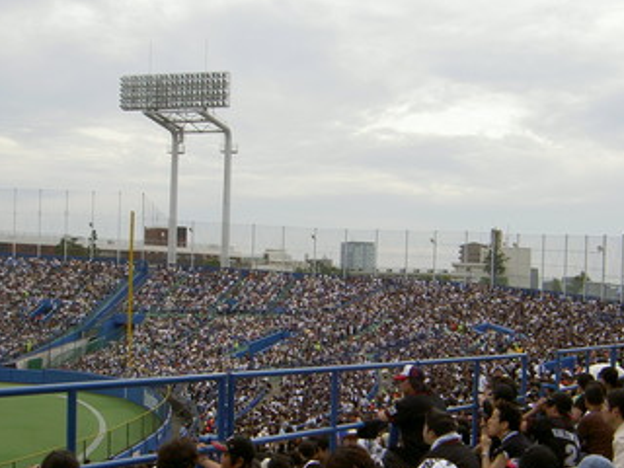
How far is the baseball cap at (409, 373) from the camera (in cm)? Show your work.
Opposite edges: (395, 376), (423, 374)
Actual span ≈ 23.5 cm
Span in pixels = √((423 − 395)² + (376 − 374)²) = 28 px
Focal length ≈ 860 px
Depth = focal length × actual span ÷ span in pixels = 860 × 23.5 ÷ 28 = 721.8 cm
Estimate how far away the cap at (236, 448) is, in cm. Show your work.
Opposite edges: (212, 441), (255, 452)
Actual span ≈ 26.9 cm
Span in pixels = √((255 − 212)² + (452 − 441)²) = 44 px
Depth = focal length × actual span ÷ span in pixels = 860 × 26.9 ÷ 44 = 525.8 cm
